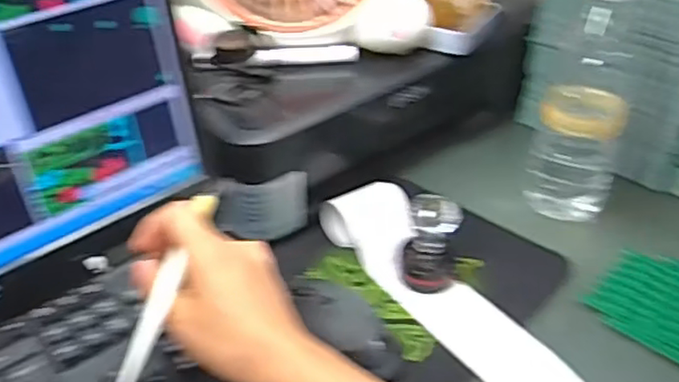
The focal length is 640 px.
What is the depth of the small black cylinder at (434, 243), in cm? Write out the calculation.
Edge pixels: (439, 195), (423, 293)
Actual span ≈ 8.2 cm
Span in pixels = sqrt((439 - 423)^2 + (293 - 195)^2) = 99 px
Distance = focal length * actual span / span in pixels = 640 * 8.2 / 99 = 53.0 cm
